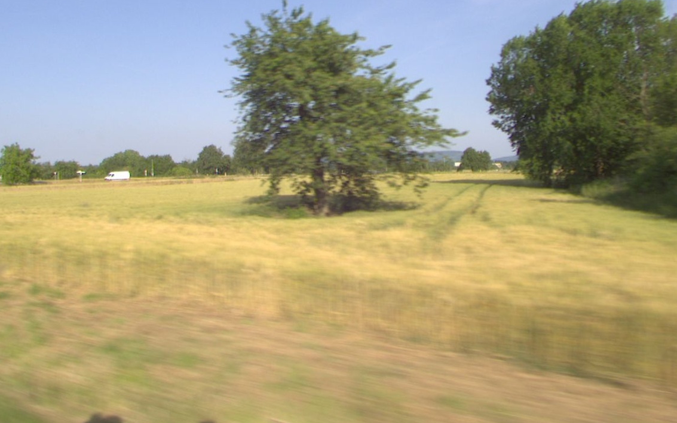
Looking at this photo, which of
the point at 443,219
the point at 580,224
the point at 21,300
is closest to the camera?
the point at 21,300

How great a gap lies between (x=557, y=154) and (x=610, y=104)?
5.41 metres

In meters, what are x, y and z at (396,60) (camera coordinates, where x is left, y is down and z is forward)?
(-2.66, -6.75, 27.17)

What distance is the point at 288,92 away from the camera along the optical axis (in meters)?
21.7

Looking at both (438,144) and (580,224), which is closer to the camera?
(580,224)

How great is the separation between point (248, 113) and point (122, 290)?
54.3ft

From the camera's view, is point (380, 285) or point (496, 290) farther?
point (380, 285)

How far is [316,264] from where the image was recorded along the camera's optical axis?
7.96 meters

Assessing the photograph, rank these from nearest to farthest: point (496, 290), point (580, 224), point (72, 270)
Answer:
point (496, 290), point (72, 270), point (580, 224)

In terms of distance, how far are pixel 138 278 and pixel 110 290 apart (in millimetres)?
454

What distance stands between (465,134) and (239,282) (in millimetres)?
18649

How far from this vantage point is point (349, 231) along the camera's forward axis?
1479 cm

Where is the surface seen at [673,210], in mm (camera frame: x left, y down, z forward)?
(-10512, -78, 19435)

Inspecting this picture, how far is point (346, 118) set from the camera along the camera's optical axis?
2291 cm

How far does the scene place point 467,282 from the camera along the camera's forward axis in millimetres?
6580

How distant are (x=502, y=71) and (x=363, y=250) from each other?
159 feet

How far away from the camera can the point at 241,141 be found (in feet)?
77.2

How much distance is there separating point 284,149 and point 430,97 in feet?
23.0

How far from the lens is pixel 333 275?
22.8 feet

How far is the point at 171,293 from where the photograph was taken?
8.07 m

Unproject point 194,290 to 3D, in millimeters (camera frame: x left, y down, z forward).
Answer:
(1942, 1011, 7819)

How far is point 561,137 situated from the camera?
1930 inches

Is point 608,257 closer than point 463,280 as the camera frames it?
No
